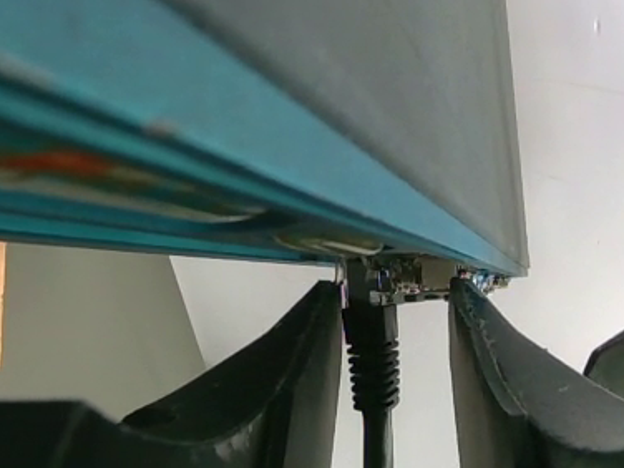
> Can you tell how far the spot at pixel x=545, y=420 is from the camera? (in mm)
67
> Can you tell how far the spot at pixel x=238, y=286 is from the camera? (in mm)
656
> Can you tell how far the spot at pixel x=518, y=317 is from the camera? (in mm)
618
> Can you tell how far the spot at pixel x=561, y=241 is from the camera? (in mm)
572
